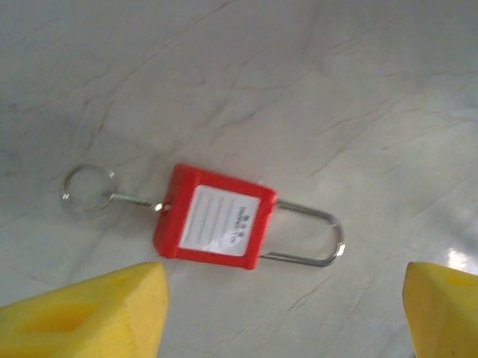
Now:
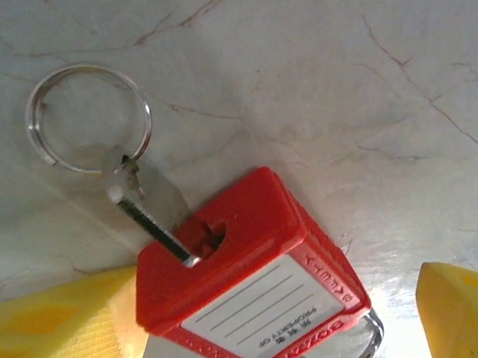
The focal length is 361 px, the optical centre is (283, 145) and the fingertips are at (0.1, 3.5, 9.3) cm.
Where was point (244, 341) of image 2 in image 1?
[221, 243]
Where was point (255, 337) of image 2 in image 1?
[225, 237]
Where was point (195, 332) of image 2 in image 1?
[190, 248]
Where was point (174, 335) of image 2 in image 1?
[181, 255]
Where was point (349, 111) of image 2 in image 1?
[196, 116]
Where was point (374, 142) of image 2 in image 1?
[222, 121]
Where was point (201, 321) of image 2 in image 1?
[189, 239]
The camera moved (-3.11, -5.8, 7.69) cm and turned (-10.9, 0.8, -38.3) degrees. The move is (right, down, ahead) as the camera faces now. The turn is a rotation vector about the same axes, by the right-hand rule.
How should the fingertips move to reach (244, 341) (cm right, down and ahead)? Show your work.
In image 1: (221, 243)
Lens distortion: small
With the camera's turn undone = (221, 243) rotated by (10.9, -0.8, 38.3) degrees = (193, 118)
Disparity in y = 118 - 341 = -223 px
Pixels from centre = 118 - 145 = -27 px
Depth = (focal length · move down - pixels from centre · move ahead) / disparity = (361 · (-5.8) - (-27) · 7.69) / (-223) = (-2093.8 - (-207.63)) / (-223) = -1886.17 / (-223) = 8.5 cm
Right of the camera = (x - centre x) · depth / focal length = (244 - 283) · 8.5 / 361 = -0.9 cm
Down from the camera = (y - centre y) · depth / focal length = (341 - 145) · 8.5 / 361 = 4.6 cm
Offset = (right, down, depth) - fingertips = (-0.9, 4.6, 8.5) - (0.1, 3.5, 9.3) = (-1.0, 1.1, -0.8) cm
Would closing now pinch that exact spot? yes
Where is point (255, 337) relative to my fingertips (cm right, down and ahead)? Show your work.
In image 1: (225, 237)
Lens distortion: small
With the camera's turn undone = (225, 237) rotated by (10.9, -0.8, 38.3) degrees = (199, 116)
Disparity in y = 116 - 337 = -221 px
Pixels from centre = 116 - 145 = -29 px
Depth = (focal length · move down - pixels from centre · move ahead) / disparity = (361 · (-5.8) - (-29) · 7.69) / (-221) = (-2093.8 - (-223.01)) / (-221) = -1870.79 / (-221) = 8.5 cm
Right of the camera = (x - centre x) · depth / focal length = (255 - 283) · 8.5 / 361 = -0.7 cm
Down from the camera = (y - centre y) · depth / focal length = (337 - 145) · 8.5 / 361 = 4.5 cm
Offset = (right, down, depth) - fingertips = (-0.7, 4.5, 8.5) - (0.1, 3.5, 9.3) = (-0.8, 1.0, -0.8) cm
Would closing now pinch that exact spot? yes
